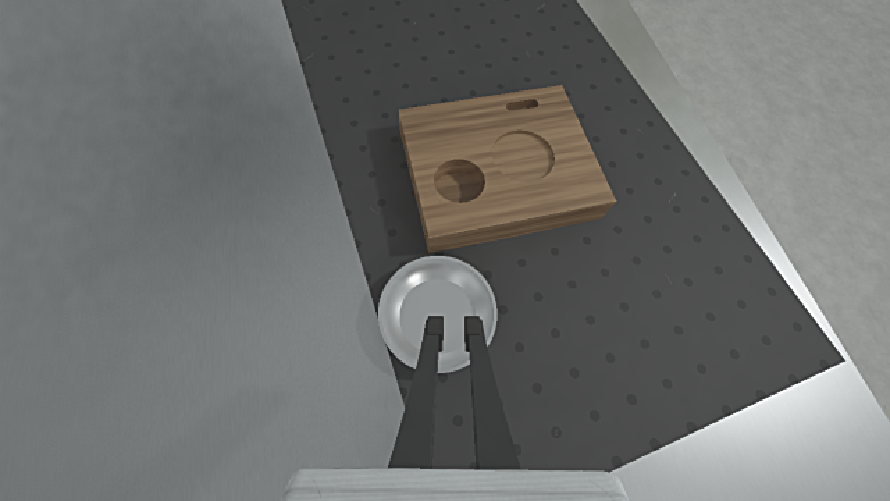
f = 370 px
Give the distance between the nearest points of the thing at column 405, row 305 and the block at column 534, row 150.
0.9 cm
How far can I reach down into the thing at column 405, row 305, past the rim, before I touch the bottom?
1.3 cm
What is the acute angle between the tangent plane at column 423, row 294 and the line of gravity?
90°
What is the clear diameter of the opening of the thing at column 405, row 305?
7.8 cm
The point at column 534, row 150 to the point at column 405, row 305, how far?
16.1 cm
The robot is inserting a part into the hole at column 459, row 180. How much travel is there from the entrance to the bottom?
1.8 cm
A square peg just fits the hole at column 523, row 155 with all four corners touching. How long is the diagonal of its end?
5.0 cm
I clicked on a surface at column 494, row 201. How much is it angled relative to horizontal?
0°
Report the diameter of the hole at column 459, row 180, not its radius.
3.9 cm
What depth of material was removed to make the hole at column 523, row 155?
0.4 cm
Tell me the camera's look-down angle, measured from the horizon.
67°
